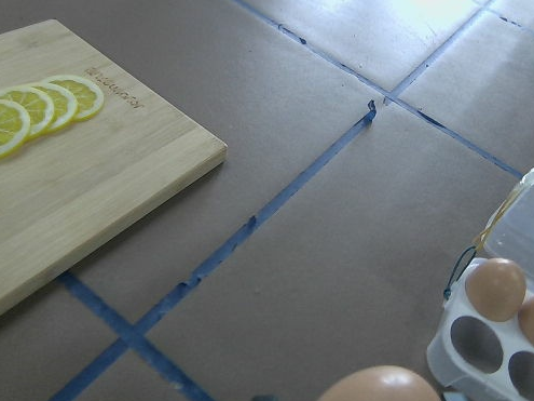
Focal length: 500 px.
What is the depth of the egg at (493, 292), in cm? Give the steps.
Real size ≈ 4.6 cm
Opposite edges: (476, 310), (519, 267)
Size in pixels = √((519 − 476)² + (310 − 267)²) = 61 px
Depth = focal length × real size ÷ size in pixels = 500 × 4.6 ÷ 61 = 37.7 cm
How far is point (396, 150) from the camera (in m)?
0.54
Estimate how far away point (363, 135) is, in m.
0.54
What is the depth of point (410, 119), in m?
0.59
